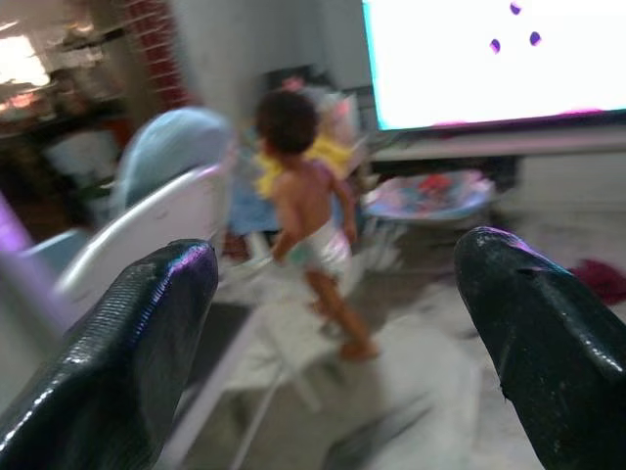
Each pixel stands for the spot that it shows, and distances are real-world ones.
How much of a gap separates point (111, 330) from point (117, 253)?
52.7cm

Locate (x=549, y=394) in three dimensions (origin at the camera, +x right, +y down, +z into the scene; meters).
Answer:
(0.039, 0.026, 0.066)

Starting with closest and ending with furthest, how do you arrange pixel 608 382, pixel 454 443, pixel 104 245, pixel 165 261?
pixel 608 382
pixel 165 261
pixel 104 245
pixel 454 443

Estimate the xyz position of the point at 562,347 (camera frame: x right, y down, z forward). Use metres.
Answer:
(0.039, 0.018, 0.063)

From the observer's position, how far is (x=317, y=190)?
39.59 inches

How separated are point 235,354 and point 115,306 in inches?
30.68

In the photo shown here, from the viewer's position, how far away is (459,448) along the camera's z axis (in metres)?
0.87

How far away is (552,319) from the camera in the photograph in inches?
2.58

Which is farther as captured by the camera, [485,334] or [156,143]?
[156,143]

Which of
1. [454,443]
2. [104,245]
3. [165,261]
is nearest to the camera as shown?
[165,261]

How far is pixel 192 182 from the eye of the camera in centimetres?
67.6

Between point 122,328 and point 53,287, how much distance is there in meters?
0.47

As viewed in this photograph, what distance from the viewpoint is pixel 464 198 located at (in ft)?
4.03

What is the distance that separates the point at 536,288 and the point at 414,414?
1.00 m

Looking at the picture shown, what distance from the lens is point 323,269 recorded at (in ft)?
3.53

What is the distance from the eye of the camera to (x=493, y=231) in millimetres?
93

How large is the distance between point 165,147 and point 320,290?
61.8 centimetres

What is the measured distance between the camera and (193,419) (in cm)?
68.2

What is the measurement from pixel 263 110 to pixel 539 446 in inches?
36.98

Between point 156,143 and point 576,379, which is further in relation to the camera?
point 156,143

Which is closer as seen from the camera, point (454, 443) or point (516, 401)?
point (516, 401)

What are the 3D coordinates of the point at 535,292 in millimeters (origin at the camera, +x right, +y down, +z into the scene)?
(39, 10, 69)

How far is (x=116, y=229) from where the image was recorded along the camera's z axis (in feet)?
1.69
